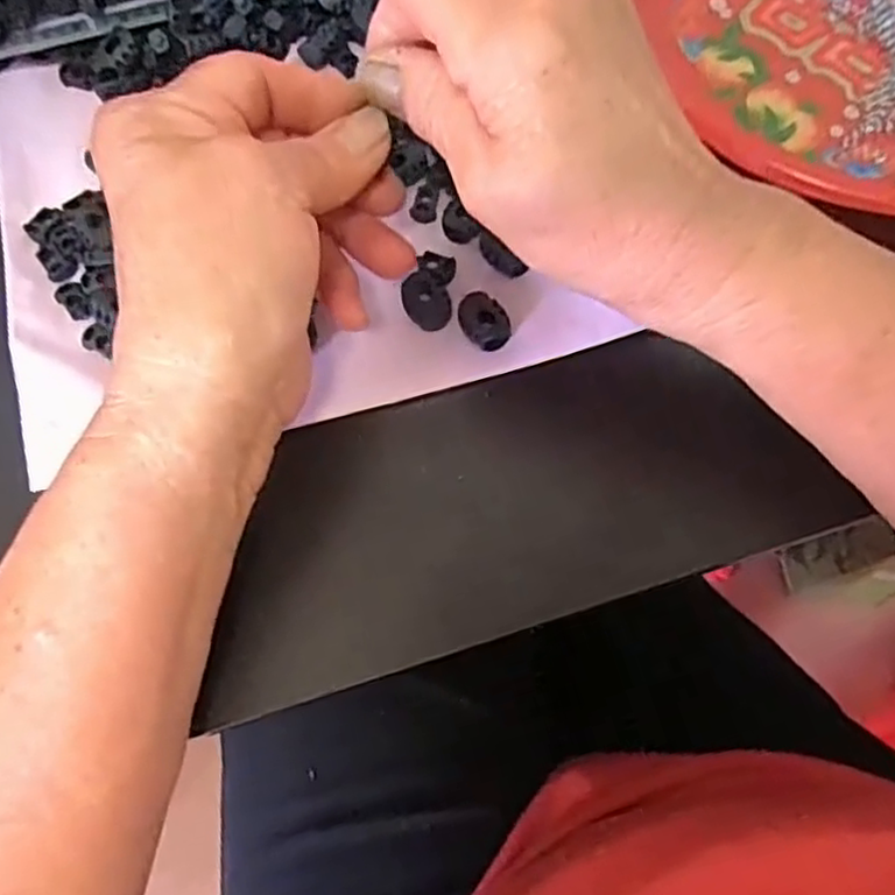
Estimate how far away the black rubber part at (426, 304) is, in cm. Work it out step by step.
Edges: (425, 271), (425, 331)
Actual span ≈ 2.3 cm
Span in pixels = 331 - 271 = 60 px
Focal length ≈ 790 px
Distance = focal length * actual span / span in pixels = 790 * 2.3 / 60 = 30.3 cm
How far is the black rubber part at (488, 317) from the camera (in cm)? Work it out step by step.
Edges: (462, 299), (506, 343)
Actual span ≈ 2.3 cm
Span in pixels = sqrt((506 - 462)^2 + (343 - 299)^2) = 62 px
Distance = focal length * actual span / span in pixels = 790 * 2.3 / 62 = 29.3 cm
